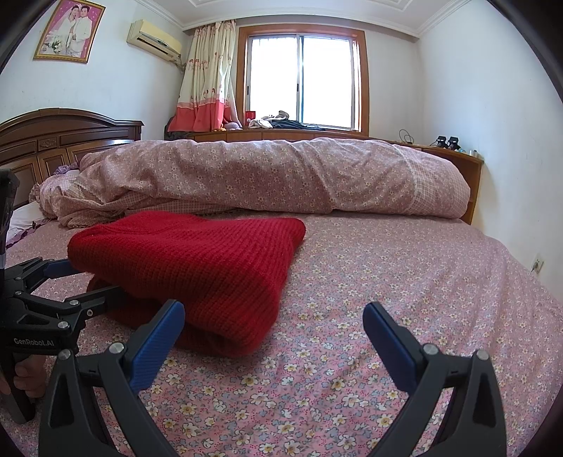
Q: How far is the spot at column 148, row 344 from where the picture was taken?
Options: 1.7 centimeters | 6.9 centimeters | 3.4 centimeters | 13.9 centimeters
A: 6.9 centimeters
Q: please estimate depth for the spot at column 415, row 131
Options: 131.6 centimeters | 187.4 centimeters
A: 187.4 centimeters
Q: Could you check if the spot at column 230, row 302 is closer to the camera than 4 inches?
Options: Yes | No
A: No
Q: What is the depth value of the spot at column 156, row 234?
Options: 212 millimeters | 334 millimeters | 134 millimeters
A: 212 millimeters
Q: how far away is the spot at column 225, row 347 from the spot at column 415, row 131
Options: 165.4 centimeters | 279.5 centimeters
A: 279.5 centimeters
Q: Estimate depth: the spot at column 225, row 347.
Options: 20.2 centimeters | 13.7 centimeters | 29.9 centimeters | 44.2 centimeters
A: 13.7 centimeters
